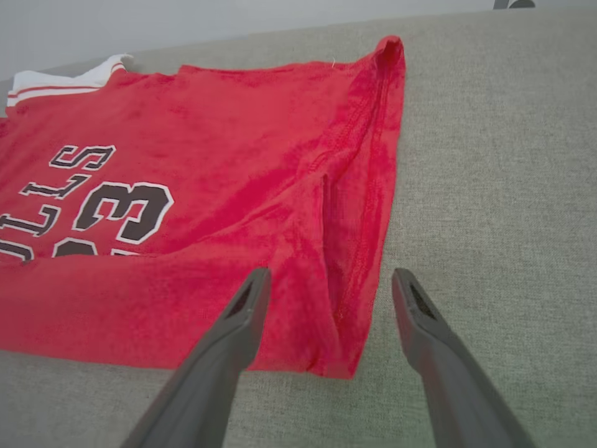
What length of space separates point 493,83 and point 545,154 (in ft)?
0.229

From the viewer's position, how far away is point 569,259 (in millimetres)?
137

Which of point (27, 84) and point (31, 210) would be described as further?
point (27, 84)

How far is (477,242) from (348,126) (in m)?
0.107

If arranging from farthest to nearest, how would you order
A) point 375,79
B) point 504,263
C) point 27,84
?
point 27,84, point 375,79, point 504,263

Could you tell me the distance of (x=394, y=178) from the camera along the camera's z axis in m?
0.177

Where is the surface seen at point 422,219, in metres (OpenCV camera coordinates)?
(0.069, -0.002, 0.165)

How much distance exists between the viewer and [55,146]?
278 mm

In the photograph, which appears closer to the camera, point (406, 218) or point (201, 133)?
point (406, 218)

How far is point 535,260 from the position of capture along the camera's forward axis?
0.141 meters

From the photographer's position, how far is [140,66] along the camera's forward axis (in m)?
0.334

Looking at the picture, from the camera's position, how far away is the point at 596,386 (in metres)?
0.114

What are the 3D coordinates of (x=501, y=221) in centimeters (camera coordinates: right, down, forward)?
(10.9, -0.1, 15.4)

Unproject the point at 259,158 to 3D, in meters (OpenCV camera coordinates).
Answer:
(-0.026, -0.044, 0.209)

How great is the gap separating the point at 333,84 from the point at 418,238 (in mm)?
138

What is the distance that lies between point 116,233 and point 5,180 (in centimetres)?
15.6

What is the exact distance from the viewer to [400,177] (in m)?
0.181

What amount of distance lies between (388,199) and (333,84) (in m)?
0.111

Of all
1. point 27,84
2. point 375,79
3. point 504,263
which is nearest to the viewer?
point 504,263

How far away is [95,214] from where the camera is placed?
0.221 meters

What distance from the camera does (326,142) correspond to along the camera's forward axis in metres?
0.199

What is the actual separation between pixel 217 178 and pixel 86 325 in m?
0.113

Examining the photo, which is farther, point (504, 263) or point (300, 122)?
point (300, 122)
